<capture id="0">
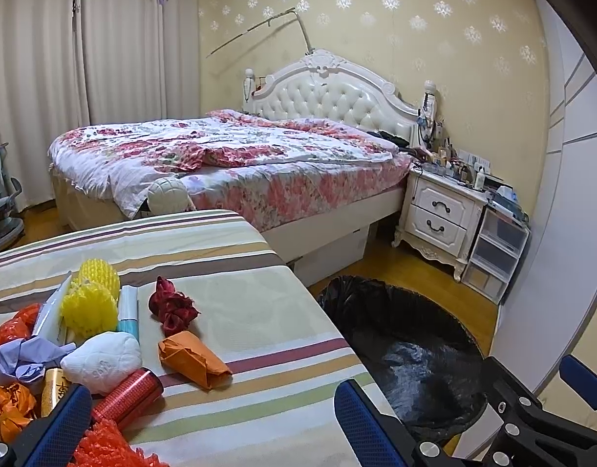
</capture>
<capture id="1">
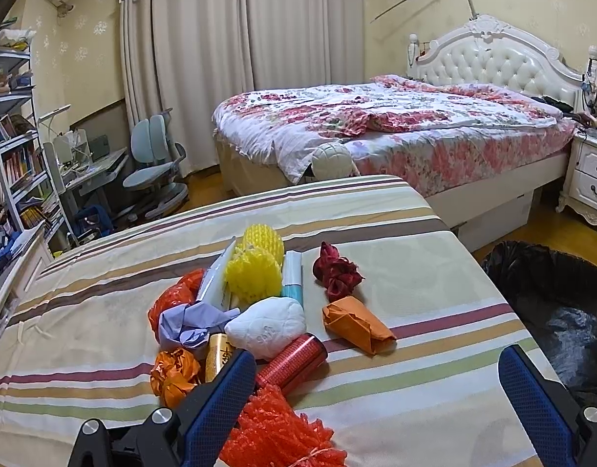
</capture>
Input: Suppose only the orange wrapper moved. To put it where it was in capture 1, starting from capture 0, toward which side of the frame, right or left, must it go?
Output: right
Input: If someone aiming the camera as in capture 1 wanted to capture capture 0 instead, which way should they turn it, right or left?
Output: right
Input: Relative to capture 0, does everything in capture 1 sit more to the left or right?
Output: right
